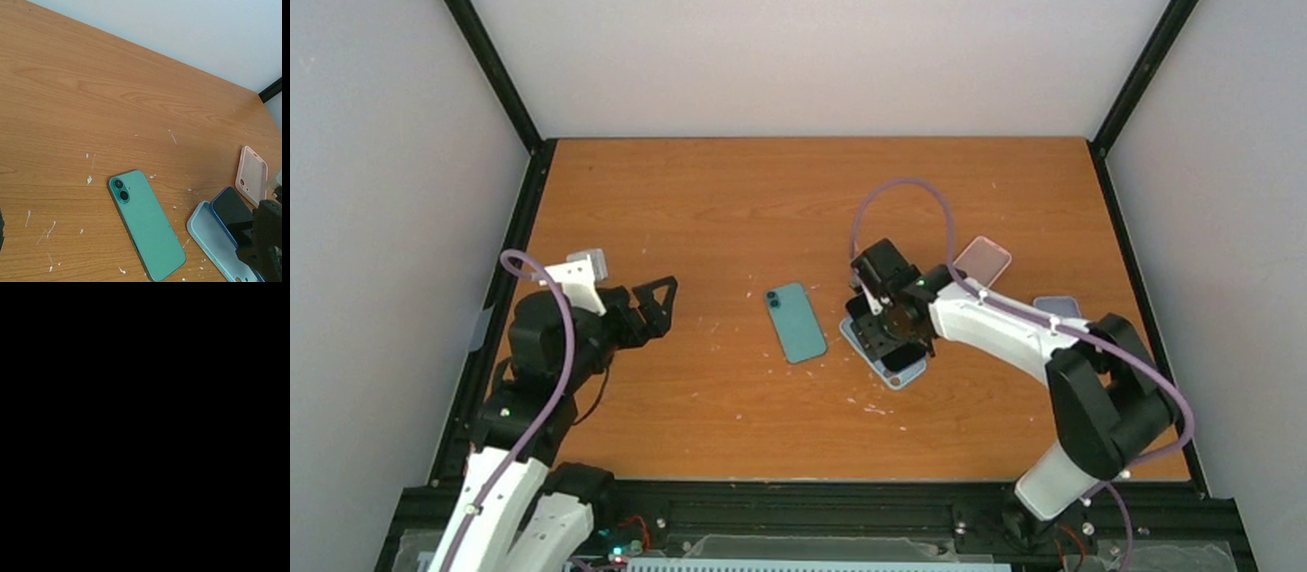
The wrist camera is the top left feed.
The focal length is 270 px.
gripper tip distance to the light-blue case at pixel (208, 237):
385 millimeters.
